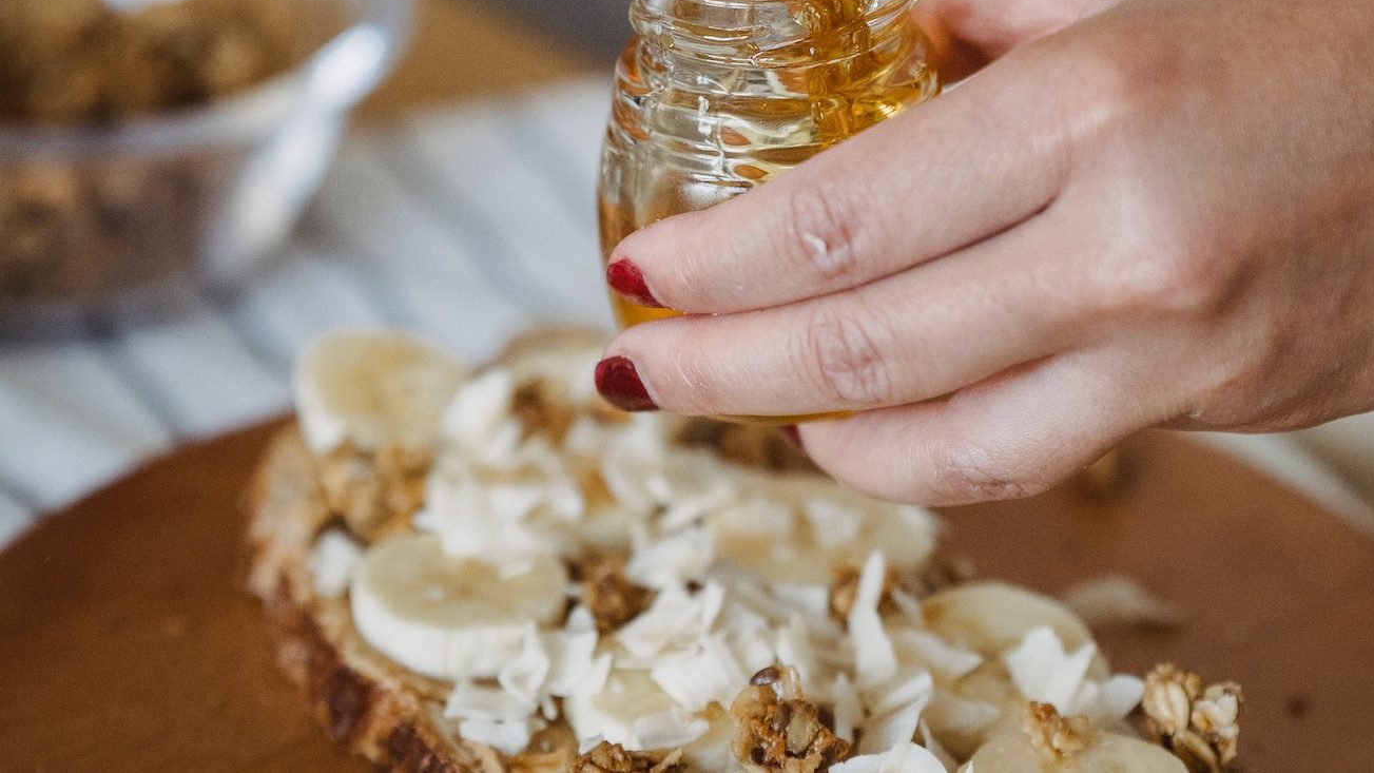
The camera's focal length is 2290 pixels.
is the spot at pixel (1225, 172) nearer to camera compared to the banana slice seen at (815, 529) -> Yep.
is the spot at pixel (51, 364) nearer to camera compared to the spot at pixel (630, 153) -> Nope.
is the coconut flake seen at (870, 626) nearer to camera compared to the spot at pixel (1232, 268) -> Nope.
